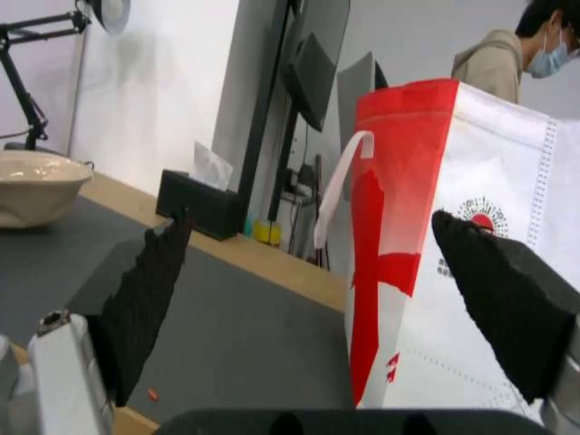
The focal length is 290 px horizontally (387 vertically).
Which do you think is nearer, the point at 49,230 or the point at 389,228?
the point at 389,228

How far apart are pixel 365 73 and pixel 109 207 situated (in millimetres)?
1431

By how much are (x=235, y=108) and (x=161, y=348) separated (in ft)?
2.61

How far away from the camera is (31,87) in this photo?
989 mm

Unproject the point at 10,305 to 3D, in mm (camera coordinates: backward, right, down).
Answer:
(-325, -316, 73)

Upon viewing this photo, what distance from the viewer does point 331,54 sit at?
1.44 m

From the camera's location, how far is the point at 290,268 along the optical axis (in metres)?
0.76

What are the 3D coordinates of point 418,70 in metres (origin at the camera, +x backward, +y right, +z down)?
(-2.676, 1.171, -1.029)

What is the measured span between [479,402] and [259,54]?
1.07 metres

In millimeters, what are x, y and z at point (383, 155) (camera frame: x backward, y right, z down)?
(-297, 94, -48)

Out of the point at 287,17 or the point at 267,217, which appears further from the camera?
the point at 267,217

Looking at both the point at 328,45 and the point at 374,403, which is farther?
the point at 328,45

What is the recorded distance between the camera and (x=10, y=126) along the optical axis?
104.0cm

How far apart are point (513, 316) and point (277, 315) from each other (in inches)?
17.49

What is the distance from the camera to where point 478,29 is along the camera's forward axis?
8.401 ft

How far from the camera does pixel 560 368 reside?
7.5cm

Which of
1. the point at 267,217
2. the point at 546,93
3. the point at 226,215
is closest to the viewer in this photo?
the point at 226,215

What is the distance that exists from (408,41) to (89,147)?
2.67 m

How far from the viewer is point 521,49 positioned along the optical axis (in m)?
1.05

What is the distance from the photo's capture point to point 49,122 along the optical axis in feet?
3.27

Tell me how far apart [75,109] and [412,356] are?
1222 millimetres

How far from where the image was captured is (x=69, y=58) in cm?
97.7

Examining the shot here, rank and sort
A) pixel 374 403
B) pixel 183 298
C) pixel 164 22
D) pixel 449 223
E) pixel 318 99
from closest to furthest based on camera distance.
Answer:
pixel 449 223, pixel 374 403, pixel 183 298, pixel 164 22, pixel 318 99
